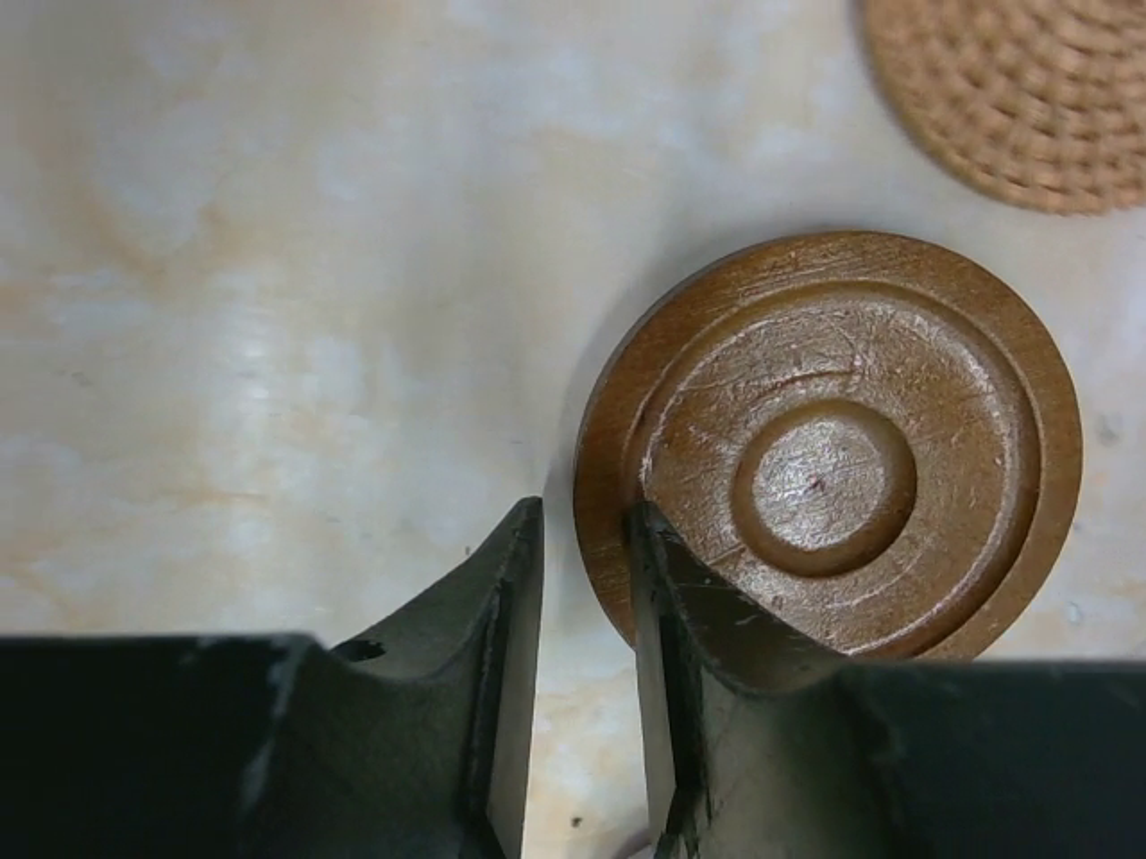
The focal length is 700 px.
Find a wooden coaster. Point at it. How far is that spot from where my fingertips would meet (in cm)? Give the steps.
Where the fingertips would meet: pixel (586, 521), depth ≈ 14.9 cm
Wooden coaster: pixel (846, 412), depth ≈ 14.8 cm
Forward = object depth − fingertip depth = 14.8 − 14.9 = -0.1 cm
Right of the fingertips ≈ 5.5 cm
Down from the fingertips ≈ -2.3 cm
Total distance = √(forward² + right² + down²) = √((-0.1)² + 5.5² + (-2.3)²) = 6.0 cm
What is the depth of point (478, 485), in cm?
15.7
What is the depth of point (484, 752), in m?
0.06
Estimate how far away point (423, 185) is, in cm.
14.1
